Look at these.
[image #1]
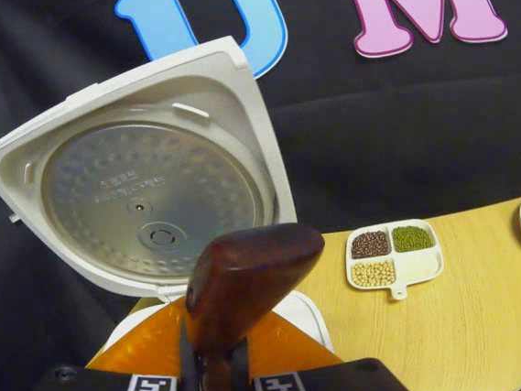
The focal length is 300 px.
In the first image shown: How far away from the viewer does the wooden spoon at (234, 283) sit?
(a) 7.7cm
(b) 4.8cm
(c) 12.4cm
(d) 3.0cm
a
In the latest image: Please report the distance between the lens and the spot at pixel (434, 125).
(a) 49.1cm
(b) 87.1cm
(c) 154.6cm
a
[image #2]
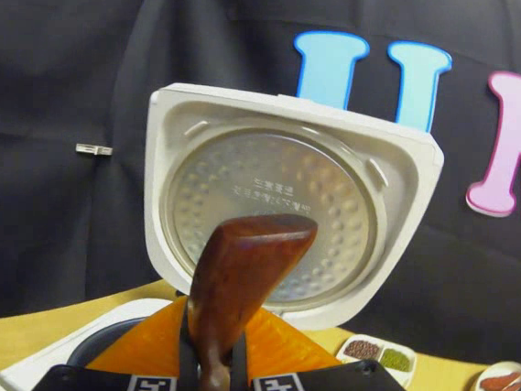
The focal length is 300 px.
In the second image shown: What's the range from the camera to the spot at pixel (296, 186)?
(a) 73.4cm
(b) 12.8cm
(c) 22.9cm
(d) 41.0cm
c
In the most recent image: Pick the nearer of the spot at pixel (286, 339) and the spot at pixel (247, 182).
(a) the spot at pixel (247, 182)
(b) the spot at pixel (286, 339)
b
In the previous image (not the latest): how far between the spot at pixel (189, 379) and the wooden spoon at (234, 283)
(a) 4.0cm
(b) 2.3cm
a
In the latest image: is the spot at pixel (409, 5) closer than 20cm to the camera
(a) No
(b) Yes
a
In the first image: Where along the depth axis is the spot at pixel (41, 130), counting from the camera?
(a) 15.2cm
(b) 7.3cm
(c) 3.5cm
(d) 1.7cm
a
